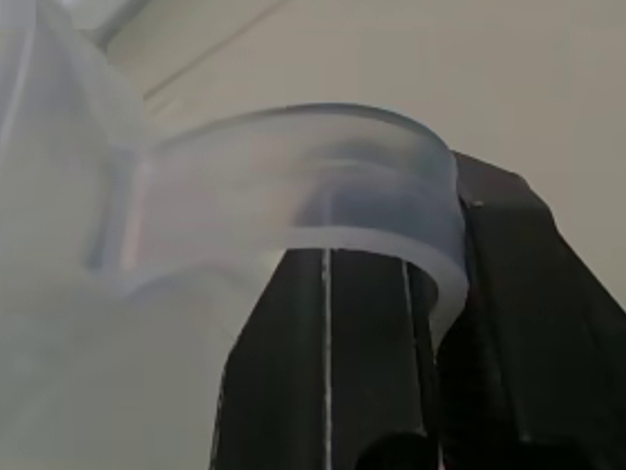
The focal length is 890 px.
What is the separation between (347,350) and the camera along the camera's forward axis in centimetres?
6.5

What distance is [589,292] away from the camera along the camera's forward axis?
7.2 centimetres

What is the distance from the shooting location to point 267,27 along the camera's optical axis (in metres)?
0.32

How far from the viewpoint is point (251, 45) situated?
316 mm

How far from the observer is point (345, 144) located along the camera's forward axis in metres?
0.08

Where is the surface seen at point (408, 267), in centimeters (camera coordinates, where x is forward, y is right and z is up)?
(7.1, 0.7, -0.3)

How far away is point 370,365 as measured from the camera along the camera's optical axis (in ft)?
0.21

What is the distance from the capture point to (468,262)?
0.07m

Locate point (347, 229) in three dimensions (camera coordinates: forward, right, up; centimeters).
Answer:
(7.2, 0.3, 0.1)

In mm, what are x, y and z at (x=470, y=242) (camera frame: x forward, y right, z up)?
(75, 13, -1)

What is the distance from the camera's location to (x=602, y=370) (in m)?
0.07

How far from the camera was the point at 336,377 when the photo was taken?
0.06m
